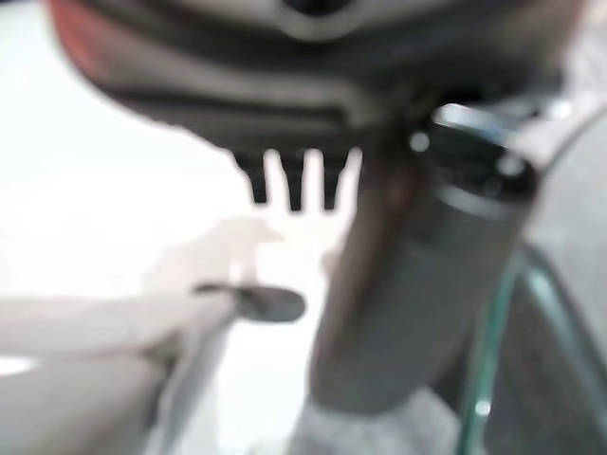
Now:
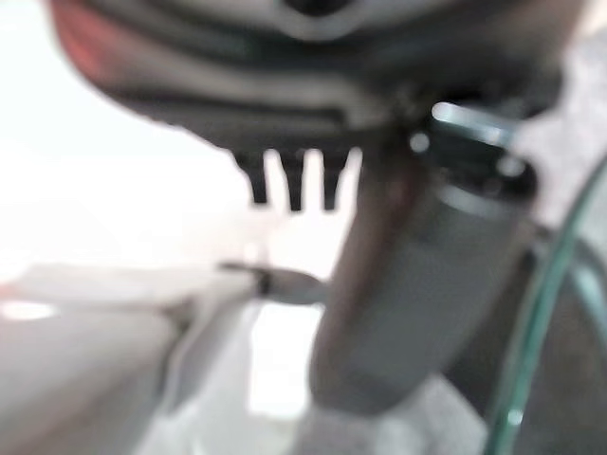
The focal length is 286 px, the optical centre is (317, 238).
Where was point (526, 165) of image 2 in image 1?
on the gripper
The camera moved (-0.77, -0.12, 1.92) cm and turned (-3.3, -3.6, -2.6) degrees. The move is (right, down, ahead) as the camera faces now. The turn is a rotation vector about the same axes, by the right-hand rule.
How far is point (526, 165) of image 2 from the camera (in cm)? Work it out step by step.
Same point in image 1: it moves with the camera, so can't triangulate
Estimated depth ≈ 5.3 cm
